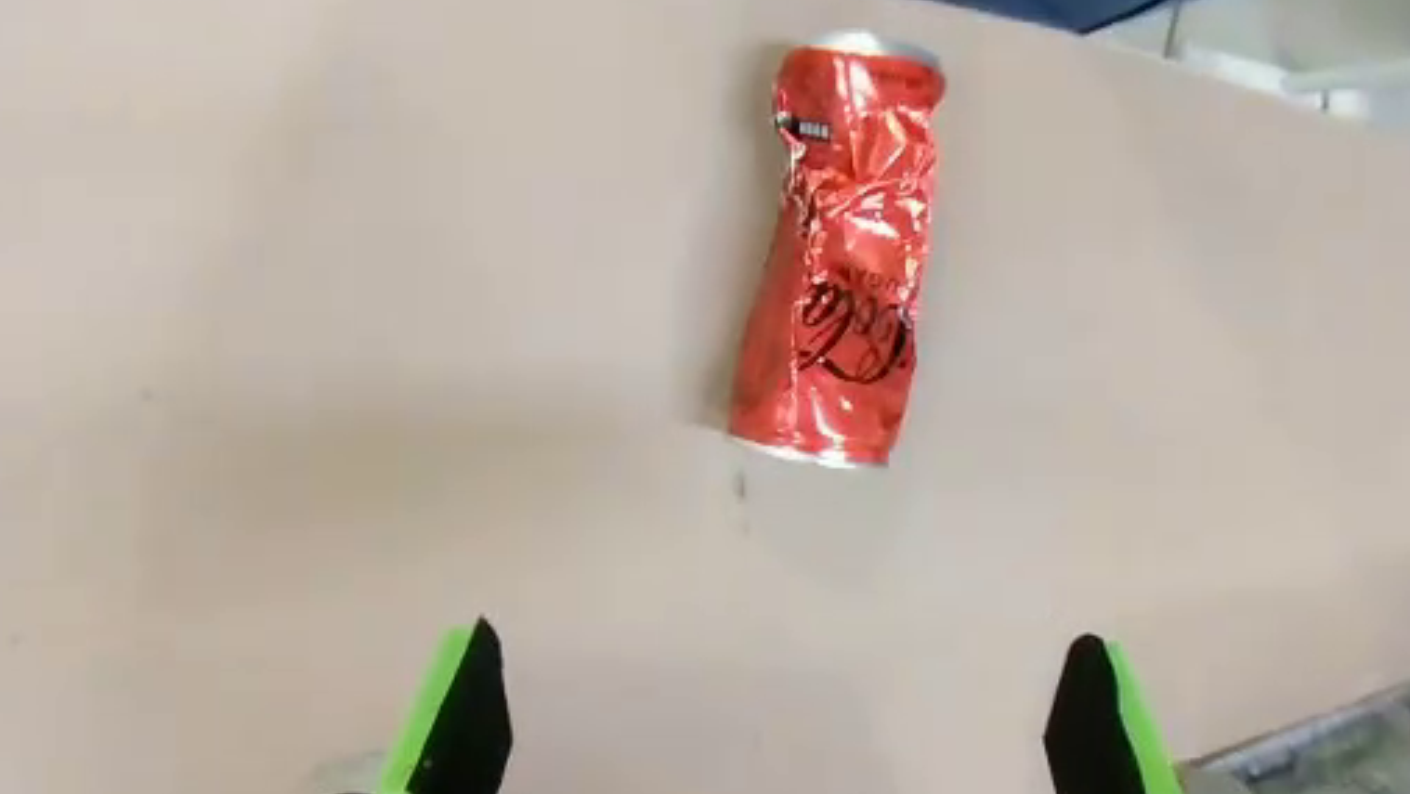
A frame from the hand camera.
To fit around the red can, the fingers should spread 45 millimetres.
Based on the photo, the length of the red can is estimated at 126 millimetres.
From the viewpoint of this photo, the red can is 286 millimetres away.
